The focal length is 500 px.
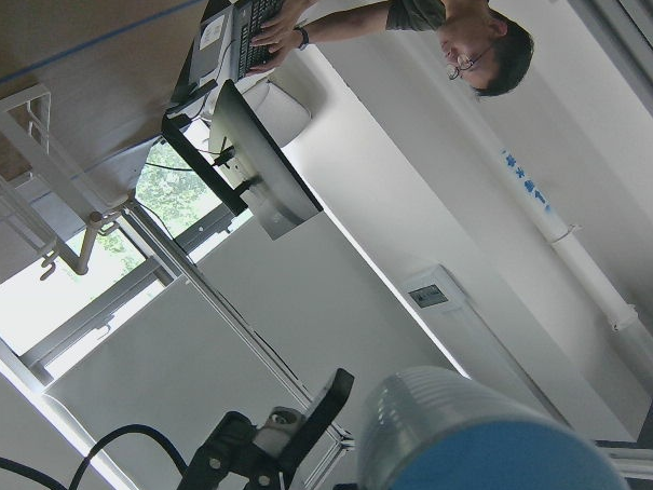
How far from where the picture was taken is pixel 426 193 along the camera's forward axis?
7.824ft

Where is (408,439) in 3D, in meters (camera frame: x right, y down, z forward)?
(0.030, 0.071, 0.183)

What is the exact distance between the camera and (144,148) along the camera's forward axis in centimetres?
107.1

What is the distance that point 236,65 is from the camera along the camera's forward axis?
134.2 cm

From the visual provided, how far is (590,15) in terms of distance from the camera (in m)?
0.412

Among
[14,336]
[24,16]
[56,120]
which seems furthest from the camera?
[14,336]

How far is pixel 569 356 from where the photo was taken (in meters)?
2.461

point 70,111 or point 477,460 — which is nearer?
point 477,460

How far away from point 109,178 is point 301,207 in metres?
0.420

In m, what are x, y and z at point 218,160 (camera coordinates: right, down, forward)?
(-0.270, -0.212, 1.255)

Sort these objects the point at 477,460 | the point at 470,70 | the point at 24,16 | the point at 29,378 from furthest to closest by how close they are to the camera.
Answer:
1. the point at 29,378
2. the point at 470,70
3. the point at 24,16
4. the point at 477,460

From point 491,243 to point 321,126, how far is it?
1029 millimetres

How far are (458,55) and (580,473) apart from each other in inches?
53.90

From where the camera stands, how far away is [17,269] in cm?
114.8

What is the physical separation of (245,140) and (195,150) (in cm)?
19.0

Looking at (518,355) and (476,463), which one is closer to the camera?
(476,463)

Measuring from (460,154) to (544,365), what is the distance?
3.853 feet

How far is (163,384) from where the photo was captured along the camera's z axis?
2.357 metres

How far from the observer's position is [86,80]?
666mm

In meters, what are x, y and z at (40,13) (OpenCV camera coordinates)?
(-0.281, -0.228, 0.491)

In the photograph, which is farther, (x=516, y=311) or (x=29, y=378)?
(x=516, y=311)

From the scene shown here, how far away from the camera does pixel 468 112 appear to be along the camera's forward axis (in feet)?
7.824

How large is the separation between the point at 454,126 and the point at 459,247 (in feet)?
1.941
